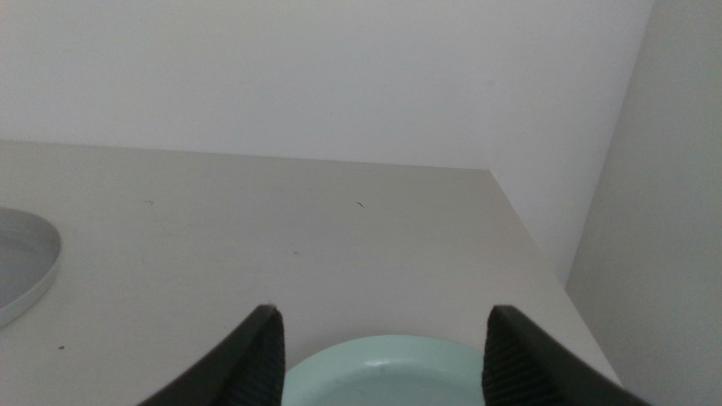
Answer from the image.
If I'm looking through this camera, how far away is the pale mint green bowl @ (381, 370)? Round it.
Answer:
Approximately 33 centimetres
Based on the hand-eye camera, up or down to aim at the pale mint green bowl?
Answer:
Down
